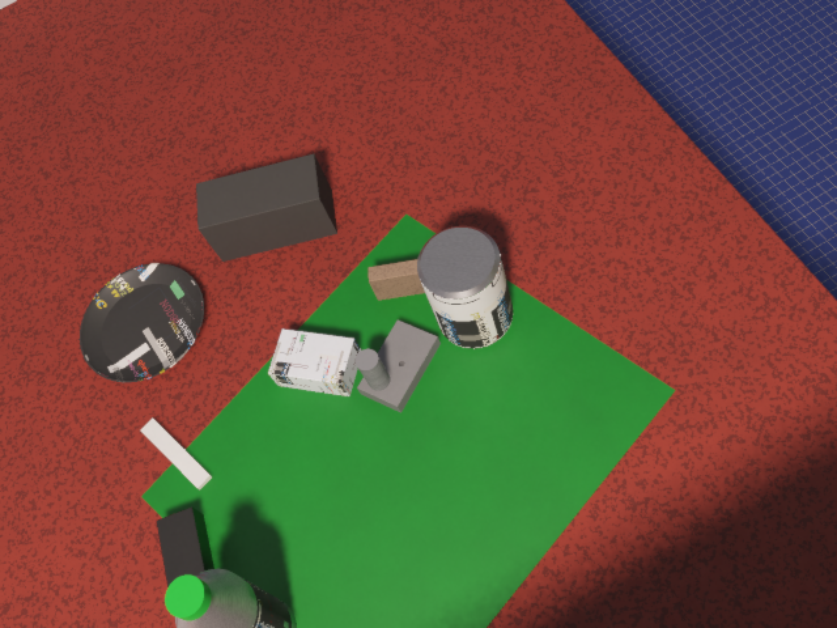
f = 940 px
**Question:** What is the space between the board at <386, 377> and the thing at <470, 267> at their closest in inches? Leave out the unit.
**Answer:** 0.3

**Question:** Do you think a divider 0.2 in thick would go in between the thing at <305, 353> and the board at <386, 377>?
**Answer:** Yes

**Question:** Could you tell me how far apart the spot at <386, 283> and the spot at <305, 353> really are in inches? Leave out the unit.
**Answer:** 4.1

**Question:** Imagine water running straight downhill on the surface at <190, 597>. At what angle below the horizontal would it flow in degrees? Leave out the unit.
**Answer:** 0

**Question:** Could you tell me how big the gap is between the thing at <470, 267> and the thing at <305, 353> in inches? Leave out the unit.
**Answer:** 3.1

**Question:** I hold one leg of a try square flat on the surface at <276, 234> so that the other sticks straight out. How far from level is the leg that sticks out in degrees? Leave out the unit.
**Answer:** 0

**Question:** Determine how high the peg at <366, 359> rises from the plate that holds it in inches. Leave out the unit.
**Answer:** 1.9

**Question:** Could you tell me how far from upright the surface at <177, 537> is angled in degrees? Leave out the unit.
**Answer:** 90

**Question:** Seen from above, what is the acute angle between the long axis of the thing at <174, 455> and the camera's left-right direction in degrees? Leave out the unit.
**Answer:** 43

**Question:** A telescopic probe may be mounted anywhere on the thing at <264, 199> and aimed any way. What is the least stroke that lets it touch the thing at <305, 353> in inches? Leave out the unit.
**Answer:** 4.6

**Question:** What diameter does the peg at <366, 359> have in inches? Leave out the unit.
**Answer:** 0.8

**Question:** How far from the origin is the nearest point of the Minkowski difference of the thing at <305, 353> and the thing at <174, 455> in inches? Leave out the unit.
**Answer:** 4.2

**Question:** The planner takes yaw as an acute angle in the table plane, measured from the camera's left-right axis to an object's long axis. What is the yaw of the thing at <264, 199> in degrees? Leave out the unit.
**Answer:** 9

